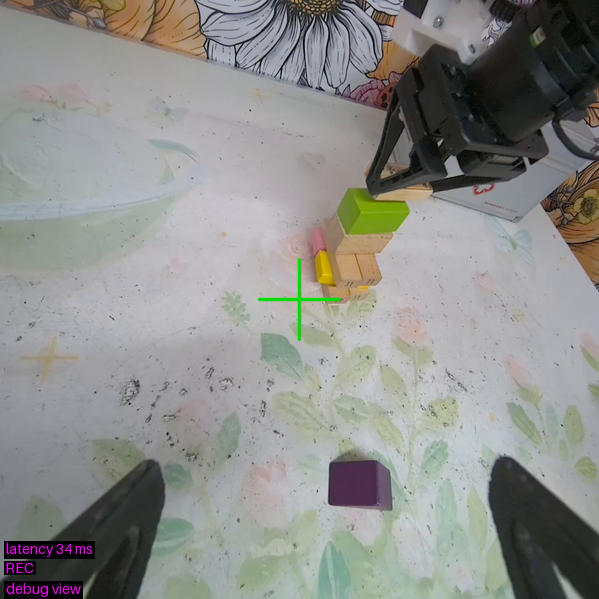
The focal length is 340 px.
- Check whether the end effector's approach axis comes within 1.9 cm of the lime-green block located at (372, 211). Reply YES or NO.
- NO.
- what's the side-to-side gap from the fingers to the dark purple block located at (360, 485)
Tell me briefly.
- Looks like 2.6 cm to the right.
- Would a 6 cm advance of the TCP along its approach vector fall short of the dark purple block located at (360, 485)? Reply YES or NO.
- YES.
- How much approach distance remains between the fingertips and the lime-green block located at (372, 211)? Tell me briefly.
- Something like 24.2 cm.
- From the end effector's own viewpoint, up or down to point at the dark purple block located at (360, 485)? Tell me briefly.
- Go down.
